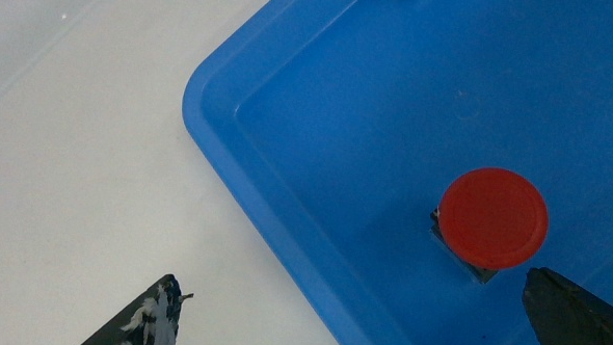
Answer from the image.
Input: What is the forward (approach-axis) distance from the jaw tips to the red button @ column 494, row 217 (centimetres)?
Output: 5.1 centimetres
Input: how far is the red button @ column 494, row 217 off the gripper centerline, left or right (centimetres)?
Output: 5.5 centimetres to the right
